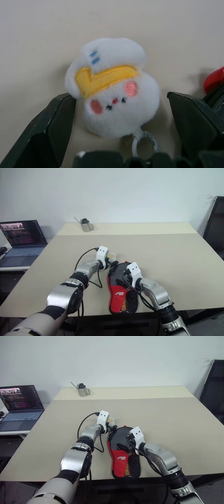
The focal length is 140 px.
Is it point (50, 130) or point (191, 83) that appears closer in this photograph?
point (50, 130)

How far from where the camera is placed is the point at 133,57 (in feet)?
0.308

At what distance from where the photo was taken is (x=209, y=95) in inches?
3.93

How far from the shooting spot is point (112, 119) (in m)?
0.085

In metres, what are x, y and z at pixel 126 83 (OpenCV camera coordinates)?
(0.009, -0.001, 0.088)

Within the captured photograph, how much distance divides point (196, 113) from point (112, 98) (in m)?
0.046

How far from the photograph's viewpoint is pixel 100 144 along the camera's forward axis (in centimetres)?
9.7

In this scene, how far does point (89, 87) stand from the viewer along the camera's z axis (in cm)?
8.7

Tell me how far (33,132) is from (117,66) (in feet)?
0.194

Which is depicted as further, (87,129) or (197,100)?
(87,129)

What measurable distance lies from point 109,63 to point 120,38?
25 mm

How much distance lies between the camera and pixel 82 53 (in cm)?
9.5

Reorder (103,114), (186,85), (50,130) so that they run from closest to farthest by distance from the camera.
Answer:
(50,130)
(103,114)
(186,85)

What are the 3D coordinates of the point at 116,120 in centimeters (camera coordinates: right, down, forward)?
(0.3, 2.2, 8.5)

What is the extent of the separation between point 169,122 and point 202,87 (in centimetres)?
4.8

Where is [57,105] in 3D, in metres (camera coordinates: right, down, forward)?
(-0.028, 0.011, 0.072)

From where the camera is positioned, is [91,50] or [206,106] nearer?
[206,106]

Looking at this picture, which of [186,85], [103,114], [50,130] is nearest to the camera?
[50,130]

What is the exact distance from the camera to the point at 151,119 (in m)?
0.105

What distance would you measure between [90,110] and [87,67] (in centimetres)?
2.7

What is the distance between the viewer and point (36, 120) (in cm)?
6.4

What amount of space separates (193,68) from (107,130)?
0.104 metres

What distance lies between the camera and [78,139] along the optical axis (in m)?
0.097
